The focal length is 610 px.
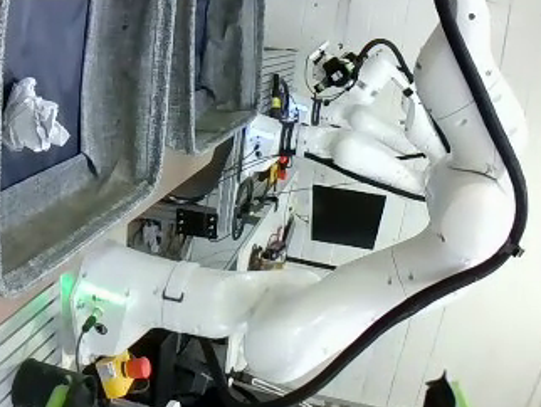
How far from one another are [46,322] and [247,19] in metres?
0.544

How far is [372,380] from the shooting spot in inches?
159.89

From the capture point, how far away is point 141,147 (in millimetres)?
593

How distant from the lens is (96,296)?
0.913 metres

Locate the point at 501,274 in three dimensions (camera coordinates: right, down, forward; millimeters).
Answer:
(1446, 430, 3607)

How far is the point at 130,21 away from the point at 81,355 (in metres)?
0.620

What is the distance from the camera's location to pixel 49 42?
1.569ft

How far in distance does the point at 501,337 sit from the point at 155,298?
3.378 meters

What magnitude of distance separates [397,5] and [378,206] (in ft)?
3.838

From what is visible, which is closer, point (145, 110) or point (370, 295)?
point (145, 110)

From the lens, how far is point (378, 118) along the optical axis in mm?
2106

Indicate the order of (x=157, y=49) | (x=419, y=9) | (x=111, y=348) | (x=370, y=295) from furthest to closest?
(x=419, y=9) → (x=111, y=348) → (x=370, y=295) → (x=157, y=49)

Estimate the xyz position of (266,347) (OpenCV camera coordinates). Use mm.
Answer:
(-4, 204, 852)

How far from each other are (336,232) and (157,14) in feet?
8.617

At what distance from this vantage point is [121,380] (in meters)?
1.020

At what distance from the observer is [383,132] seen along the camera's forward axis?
83.12 inches

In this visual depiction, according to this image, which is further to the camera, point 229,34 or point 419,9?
point 419,9

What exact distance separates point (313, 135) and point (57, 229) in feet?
5.451

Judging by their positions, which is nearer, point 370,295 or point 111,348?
point 370,295

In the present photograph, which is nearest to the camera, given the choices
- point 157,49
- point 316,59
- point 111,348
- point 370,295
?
point 157,49

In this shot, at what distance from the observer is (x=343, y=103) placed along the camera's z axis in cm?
205.4

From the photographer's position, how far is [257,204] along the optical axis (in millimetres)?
2353

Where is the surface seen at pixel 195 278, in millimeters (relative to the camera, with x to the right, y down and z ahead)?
(-115, 115, 933)
